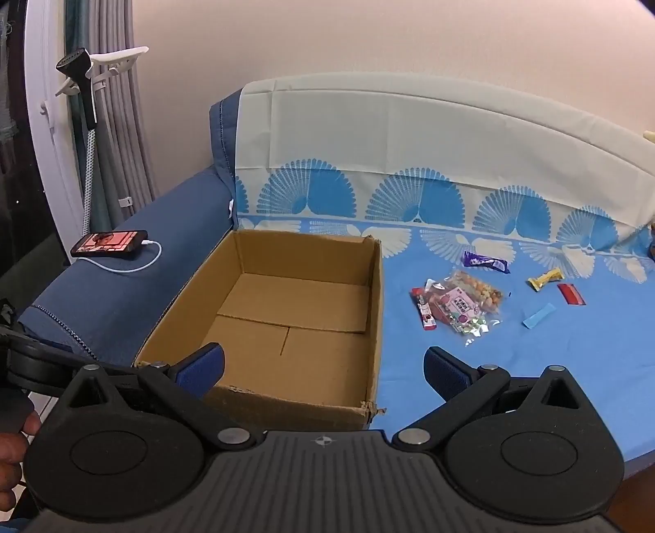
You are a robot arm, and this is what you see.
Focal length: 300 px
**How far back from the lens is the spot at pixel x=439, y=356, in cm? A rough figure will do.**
11 cm

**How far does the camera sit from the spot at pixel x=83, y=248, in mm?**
439 mm

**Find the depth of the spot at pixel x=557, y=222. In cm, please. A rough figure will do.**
71 cm

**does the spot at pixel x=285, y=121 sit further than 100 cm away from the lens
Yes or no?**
No

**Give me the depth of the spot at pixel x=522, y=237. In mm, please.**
752 mm

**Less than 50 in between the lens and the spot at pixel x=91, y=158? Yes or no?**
Yes

